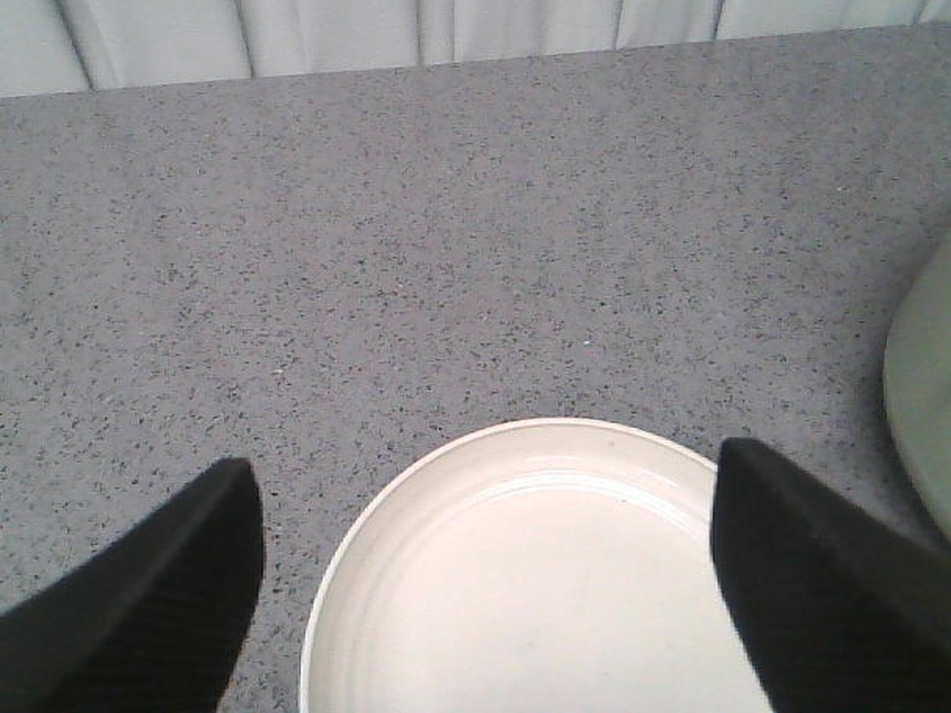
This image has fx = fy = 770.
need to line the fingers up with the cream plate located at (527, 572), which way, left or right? right
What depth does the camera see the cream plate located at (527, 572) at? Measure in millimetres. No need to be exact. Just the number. 318
